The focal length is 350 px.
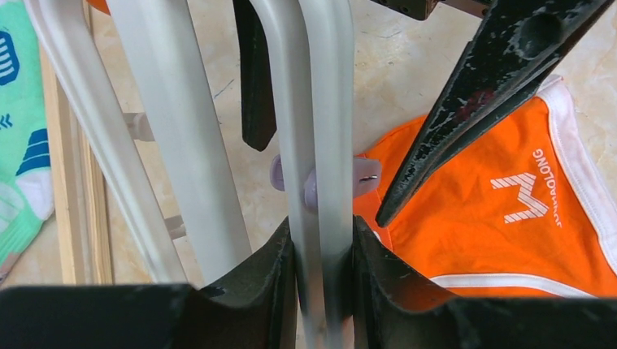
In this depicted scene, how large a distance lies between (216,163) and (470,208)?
0.197 meters

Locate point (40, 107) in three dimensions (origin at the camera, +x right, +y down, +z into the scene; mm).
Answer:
(-261, -65, 354)

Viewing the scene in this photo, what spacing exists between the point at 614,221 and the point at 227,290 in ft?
0.900

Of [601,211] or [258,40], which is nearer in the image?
[258,40]

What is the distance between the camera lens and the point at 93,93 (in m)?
0.140

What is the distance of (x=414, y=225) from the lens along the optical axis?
0.263 metres

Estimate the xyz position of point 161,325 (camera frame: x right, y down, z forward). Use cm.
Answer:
(-1.4, 1.4, 3.3)

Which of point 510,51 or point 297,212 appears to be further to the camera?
point 297,212

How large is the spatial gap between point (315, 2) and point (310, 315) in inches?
3.79

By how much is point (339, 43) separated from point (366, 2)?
224mm

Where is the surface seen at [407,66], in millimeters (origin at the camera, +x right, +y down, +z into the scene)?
(77, -84, 269)

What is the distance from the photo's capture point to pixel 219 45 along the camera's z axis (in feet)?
1.016

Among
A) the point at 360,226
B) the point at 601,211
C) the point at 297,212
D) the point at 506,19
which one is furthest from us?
the point at 601,211

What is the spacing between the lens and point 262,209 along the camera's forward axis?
12.16 inches

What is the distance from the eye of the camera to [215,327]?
45 millimetres

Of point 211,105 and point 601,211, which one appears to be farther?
point 601,211

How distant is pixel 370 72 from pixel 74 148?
26.5 cm

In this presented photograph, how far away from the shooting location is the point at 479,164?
250mm

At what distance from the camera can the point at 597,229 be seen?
0.754ft

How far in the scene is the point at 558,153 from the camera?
23.4 centimetres

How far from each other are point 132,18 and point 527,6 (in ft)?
0.337

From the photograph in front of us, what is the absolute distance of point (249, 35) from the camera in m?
0.117

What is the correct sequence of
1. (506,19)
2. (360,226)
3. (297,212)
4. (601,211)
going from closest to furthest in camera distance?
(506,19) → (297,212) → (360,226) → (601,211)
